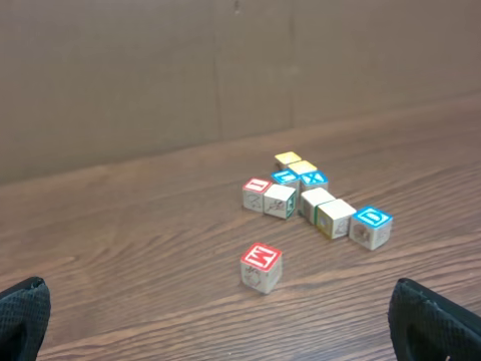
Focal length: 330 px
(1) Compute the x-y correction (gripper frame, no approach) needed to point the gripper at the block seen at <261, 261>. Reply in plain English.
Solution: The sideways and vertical offset from the gripper's axis to the block seen at <261, 261> is 4.4 cm right and 12.8 cm down.
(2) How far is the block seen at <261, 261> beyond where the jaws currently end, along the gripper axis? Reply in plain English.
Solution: The forward offset of the block seen at <261, 261> from the gripper's fingertips along the gripper's pointing direction is 16.9 cm.
